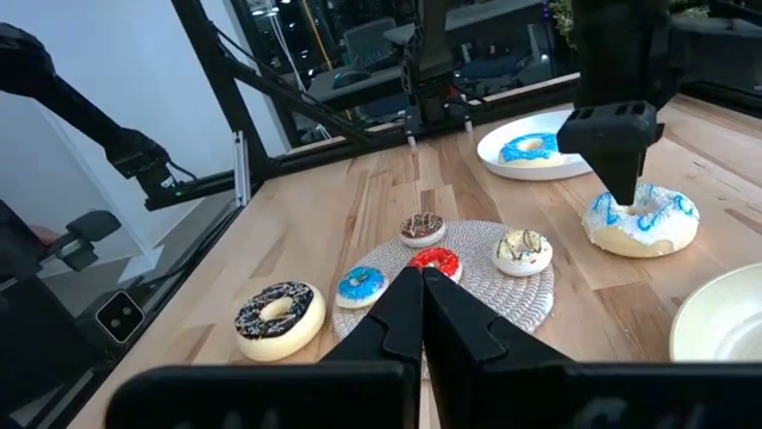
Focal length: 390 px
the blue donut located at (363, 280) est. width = 3.8 centimeters
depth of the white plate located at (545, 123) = 58.0 centimeters
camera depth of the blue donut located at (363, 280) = 34.5 centimeters
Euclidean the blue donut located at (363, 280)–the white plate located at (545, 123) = 40.1 centimeters
